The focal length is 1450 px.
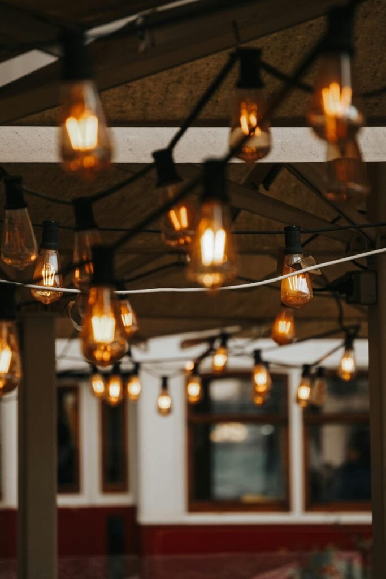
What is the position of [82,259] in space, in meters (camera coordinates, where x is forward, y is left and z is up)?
(4.86, 0.37, 0.10)

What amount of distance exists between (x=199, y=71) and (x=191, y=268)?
298cm

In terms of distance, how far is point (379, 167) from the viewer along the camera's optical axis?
23.1 ft

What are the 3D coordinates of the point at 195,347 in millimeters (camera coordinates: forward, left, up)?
(19475, -30, -776)

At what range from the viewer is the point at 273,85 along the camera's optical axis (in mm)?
6882

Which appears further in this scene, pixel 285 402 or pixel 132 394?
pixel 285 402

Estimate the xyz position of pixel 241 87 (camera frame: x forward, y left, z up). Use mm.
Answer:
(4057, -136, 564)

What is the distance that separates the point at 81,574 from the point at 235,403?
16.0 feet

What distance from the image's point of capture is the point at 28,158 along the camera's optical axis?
19.2 ft

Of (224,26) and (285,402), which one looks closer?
(224,26)

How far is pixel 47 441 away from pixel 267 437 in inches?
407

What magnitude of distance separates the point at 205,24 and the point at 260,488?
15272 mm

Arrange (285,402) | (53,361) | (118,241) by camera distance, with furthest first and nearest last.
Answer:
(285,402) > (53,361) > (118,241)

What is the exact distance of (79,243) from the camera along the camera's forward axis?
191 inches

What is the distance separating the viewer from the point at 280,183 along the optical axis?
9759 millimetres

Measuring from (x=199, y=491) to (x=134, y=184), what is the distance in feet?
37.2

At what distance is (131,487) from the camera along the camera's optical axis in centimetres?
2004

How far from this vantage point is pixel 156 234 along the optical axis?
379 inches

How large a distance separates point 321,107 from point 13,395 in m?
16.1

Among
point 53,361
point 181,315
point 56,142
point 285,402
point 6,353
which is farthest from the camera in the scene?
point 285,402

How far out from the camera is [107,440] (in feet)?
66.5

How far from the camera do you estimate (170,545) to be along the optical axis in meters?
19.2

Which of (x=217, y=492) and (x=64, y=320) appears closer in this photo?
(x=64, y=320)
